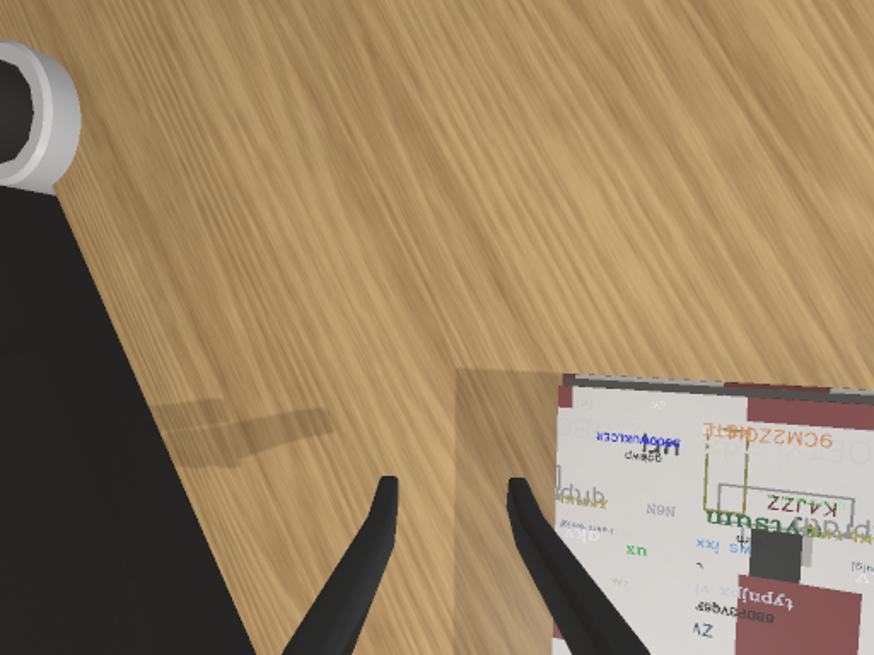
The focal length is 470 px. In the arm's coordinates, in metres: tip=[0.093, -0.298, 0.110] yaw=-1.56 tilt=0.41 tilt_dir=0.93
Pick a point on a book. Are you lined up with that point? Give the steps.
Book: pixel (722, 512)
Going straight down, the gripper lands at: (495, 431)
Error right in the picture ≈ 0.093 m
Error up in the picture ≈ -0.012 m
Picture right, in the arm's axes = (cos(yaw), sin(yaw)) = (cos(-1.56), sin(-1.56)) = (0.011, -1.000)
Picture up, in the arm's axes = (-sin(yaw), cos(yaw)) = (1.000, 0.011)
Move = error right · picture right + error up · picture up = 0.093 · (0.011, -1.000) + (-0.012) · (1.000, 0.011) = (-0.011, -0.093) m
New position = tip + move = (0.093, -0.298) + (-0.011, -0.093) = (0.082, -0.391) m
Length of the move = √((-0.011)² + (-0.093)²) = 0.094 m
Lined up (within 0.02 m)? 0.094 ≥ 0.02, so no
